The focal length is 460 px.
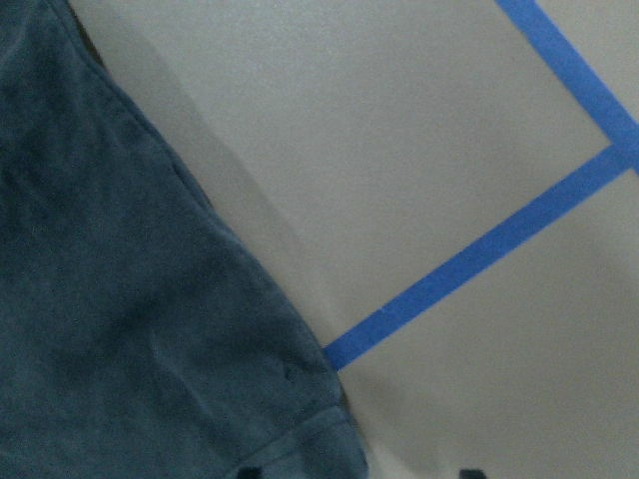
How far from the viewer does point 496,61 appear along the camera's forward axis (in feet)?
0.534

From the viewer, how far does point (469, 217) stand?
6.46 inches

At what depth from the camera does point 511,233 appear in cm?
16.2

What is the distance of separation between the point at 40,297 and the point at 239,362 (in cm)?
8.9

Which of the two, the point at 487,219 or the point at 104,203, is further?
the point at 104,203

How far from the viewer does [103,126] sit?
0.184m

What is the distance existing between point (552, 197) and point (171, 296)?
14.5cm

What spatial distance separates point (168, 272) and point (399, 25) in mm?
128

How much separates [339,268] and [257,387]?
5.4 centimetres

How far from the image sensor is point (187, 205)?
17.8 cm

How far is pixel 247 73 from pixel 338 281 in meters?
0.088

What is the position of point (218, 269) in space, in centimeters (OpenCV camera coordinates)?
(-3.9, 1.2, 17.5)

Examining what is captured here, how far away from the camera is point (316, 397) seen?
0.169 metres

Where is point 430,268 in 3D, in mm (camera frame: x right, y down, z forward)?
(40, 11, 166)

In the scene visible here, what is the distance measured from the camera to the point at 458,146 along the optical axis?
0.165 metres

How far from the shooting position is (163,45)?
0.185 metres

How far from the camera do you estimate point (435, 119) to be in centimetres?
16.6

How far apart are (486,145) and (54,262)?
0.576ft

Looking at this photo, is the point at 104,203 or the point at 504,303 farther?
the point at 104,203

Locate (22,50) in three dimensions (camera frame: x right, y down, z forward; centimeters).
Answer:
(-12.3, -7.7, 18.9)
